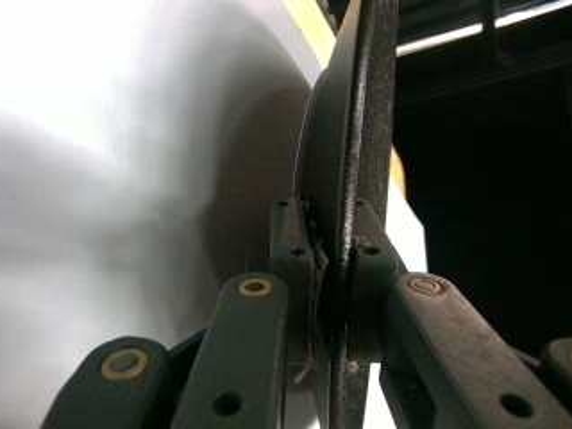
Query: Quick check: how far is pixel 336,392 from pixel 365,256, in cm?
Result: 3.2 cm.
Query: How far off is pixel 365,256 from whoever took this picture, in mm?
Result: 81 mm.
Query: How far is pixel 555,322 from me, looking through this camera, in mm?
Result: 1002 mm.
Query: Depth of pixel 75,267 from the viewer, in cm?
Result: 8.8 cm.
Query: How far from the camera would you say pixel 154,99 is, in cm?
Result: 11.8 cm.
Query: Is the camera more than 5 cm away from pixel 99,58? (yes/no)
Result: Yes.
